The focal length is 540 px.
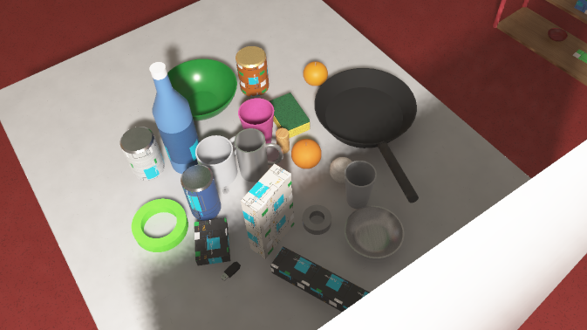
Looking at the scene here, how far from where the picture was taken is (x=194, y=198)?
1.088 meters

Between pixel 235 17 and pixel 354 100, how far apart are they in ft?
1.501

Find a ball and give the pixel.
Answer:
(338, 168)

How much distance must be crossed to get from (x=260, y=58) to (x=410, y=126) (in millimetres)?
386

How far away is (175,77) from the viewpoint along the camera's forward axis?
1.357m

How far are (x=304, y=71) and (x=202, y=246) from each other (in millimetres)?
517

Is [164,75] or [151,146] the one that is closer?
[164,75]

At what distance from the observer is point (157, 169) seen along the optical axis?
1.214 meters

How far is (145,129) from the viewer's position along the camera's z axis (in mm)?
1174

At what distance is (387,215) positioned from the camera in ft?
3.729

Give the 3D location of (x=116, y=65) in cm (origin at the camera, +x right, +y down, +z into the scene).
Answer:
(-47.7, -26.7, 144.8)

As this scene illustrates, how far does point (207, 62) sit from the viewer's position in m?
1.364

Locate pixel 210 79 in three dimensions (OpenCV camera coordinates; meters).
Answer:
(-0.212, -0.217, 1.380)

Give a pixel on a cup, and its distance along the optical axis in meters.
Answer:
(256,116), 1.263 meters

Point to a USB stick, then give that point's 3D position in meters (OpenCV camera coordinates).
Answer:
(230,271), at (-0.126, 0.212, 1.088)

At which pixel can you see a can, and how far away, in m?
(201, 192), 1.072 m

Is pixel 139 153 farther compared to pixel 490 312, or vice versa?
pixel 139 153

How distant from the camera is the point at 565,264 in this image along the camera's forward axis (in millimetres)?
1077

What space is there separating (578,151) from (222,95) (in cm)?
96.0

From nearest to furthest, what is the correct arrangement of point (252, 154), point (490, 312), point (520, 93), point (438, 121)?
point (490, 312)
point (252, 154)
point (438, 121)
point (520, 93)

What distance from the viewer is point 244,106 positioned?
48.13 inches
